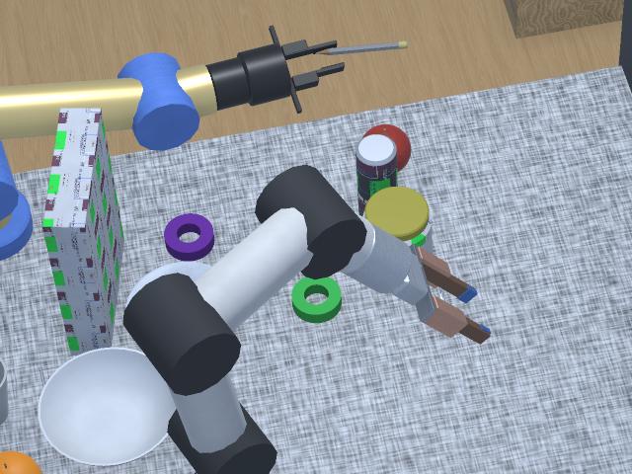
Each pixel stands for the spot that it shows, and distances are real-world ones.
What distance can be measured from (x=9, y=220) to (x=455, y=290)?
2.058ft

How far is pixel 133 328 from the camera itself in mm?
2533

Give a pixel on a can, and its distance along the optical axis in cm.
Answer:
(374, 167), 302.6 cm

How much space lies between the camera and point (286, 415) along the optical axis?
295.0 cm

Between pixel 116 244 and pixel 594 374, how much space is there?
0.64m

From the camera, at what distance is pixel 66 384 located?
2.96m

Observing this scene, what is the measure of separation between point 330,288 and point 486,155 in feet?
1.03

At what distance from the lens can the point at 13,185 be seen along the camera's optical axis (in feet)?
9.95

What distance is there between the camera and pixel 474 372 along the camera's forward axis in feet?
9.76

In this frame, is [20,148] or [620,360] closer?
[620,360]

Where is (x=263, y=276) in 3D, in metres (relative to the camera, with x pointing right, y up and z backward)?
(-0.058, -0.043, -2.594)

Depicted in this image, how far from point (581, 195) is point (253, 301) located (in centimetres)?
71.5

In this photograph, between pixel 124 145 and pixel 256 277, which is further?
pixel 124 145

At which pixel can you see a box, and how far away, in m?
[84,229], 2.809 m

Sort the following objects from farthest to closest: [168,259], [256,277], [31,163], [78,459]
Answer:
[31,163], [168,259], [78,459], [256,277]

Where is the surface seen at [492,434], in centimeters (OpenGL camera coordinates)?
(21.8, -24.5, -291.8)

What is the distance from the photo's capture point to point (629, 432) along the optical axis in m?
2.91

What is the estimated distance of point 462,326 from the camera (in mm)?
2810

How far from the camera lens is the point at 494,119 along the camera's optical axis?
3.23 metres
